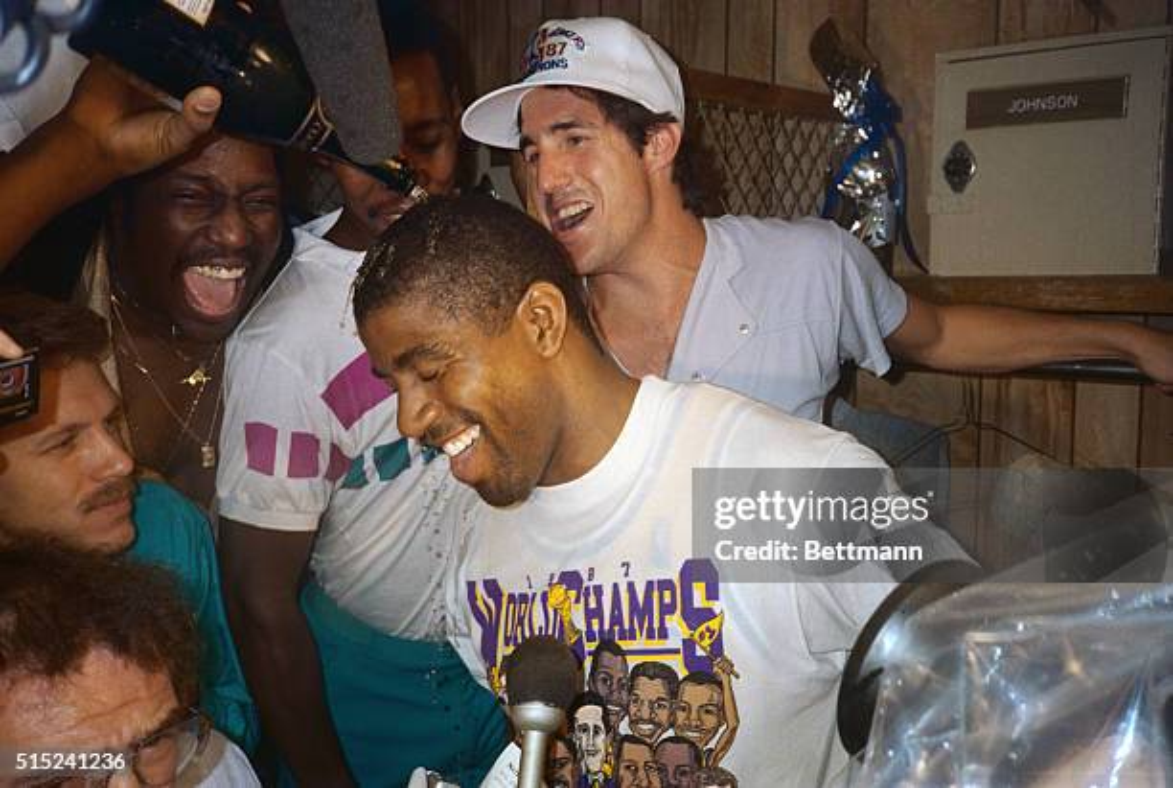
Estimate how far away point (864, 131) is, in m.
1.226
